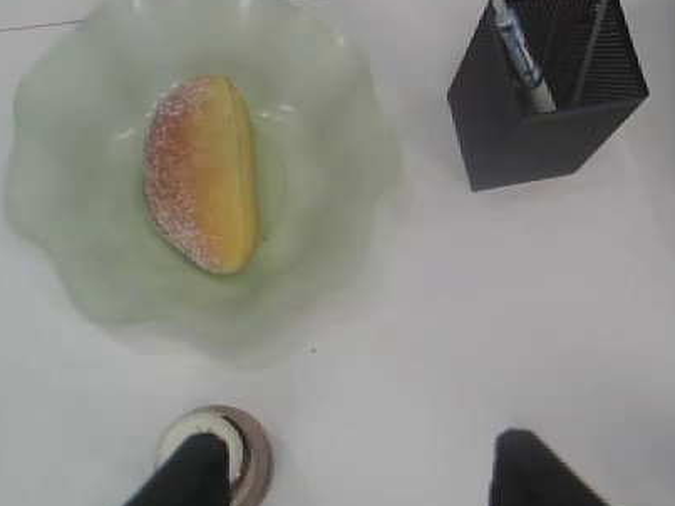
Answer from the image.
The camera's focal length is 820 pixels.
the plate seen at column 61, row 126 / the bread seen at column 205, row 173 distance: 4in
the plate width across: 9in
the bread maximum length: 4in
